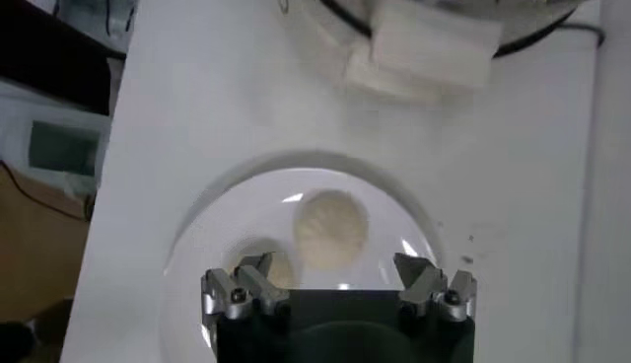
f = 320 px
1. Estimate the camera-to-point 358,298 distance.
15.7 cm
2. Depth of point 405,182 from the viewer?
38.7 cm
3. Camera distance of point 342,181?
36.0 cm
